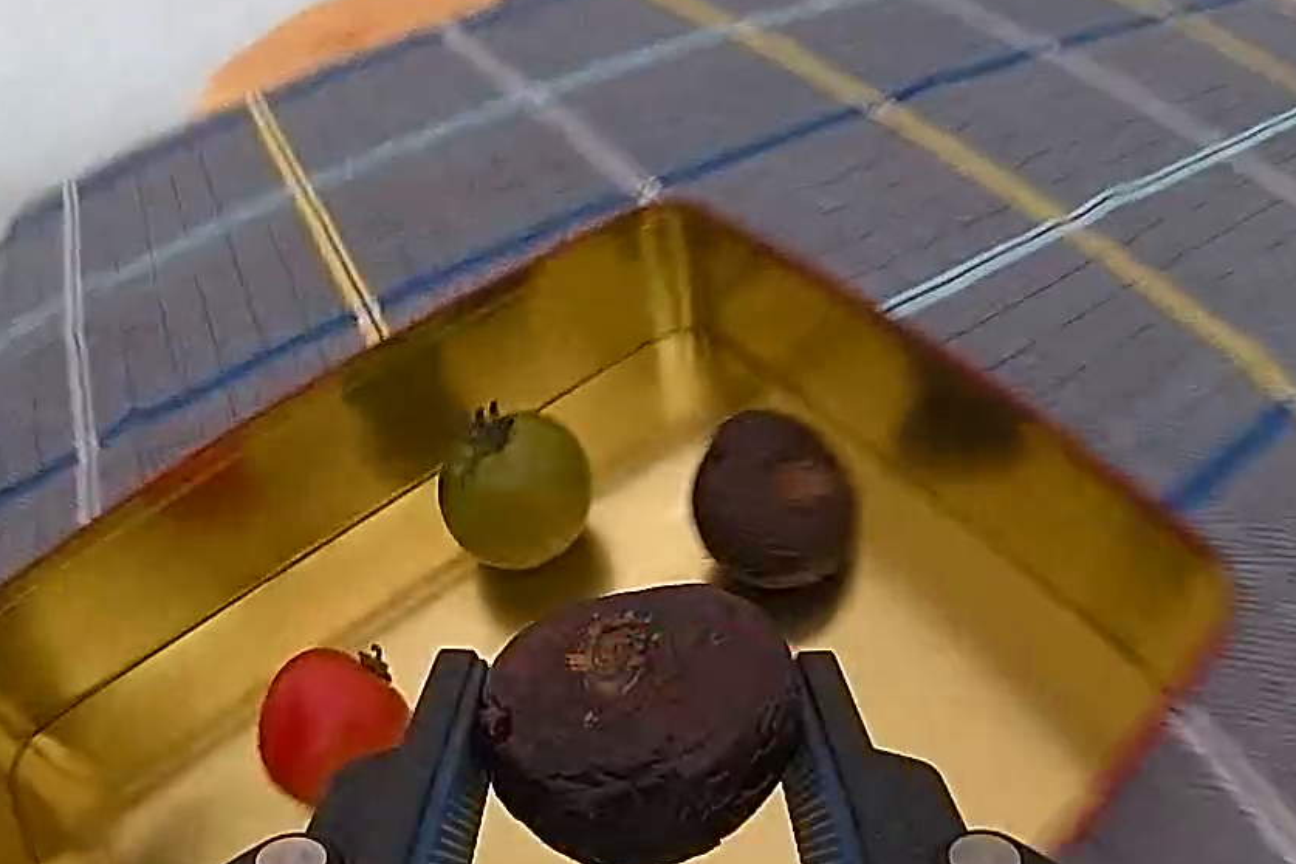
Lowering the maximum range of a depth filter until one of the green fruit at (514,482) or the brown fruit at (635,726) is dropped, which goes first? Answer: The green fruit
If a point cloud filter discards everything nearer than a cutoff distance, which of the brown fruit at (635,726) or the green fruit at (514,482) could survive while the other is cut? Answer: The green fruit
Of the red tomato at (333,706) and the brown fruit at (635,726), how many sit further left in the photo than the brown fruit at (635,726): none or one? Answer: One
Viewed upside down, would the brown fruit at (635,726) look lower in the photo than the green fruit at (514,482)? Answer: No
If a strip of tape covers one side edge of the picture far enough to hide the brown fruit at (635,726) but not the red tomato at (333,706), which edge is it on: right or left? Answer: Right
